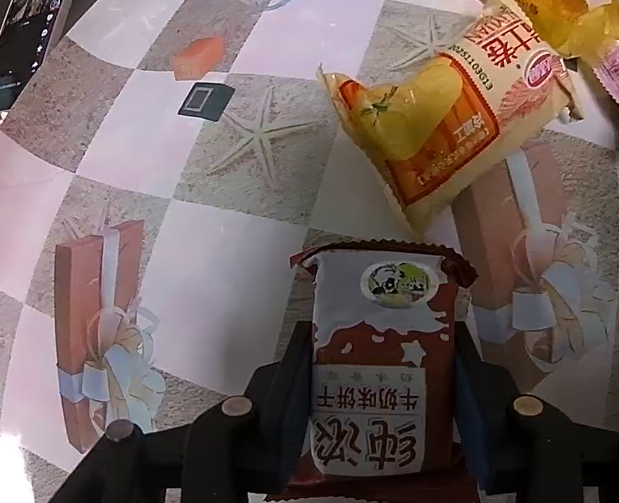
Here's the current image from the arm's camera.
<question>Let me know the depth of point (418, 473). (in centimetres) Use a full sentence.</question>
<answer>Seen from the camera, point (418, 473) lies at a depth of 9.2 centimetres.</answer>
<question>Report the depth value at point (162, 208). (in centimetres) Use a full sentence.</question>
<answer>The depth of point (162, 208) is 15.9 centimetres.</answer>
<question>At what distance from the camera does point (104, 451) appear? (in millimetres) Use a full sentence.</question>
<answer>Seen from the camera, point (104, 451) lies at a depth of 67 millimetres.</answer>
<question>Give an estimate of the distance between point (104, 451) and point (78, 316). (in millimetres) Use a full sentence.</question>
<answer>Between point (104, 451) and point (78, 316), the distance is 104 millimetres.</answer>
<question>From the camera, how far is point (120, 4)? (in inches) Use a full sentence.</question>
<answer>Measured from the camera, point (120, 4) is 7.6 inches away.</answer>
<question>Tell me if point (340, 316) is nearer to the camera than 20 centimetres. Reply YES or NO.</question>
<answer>YES.</answer>
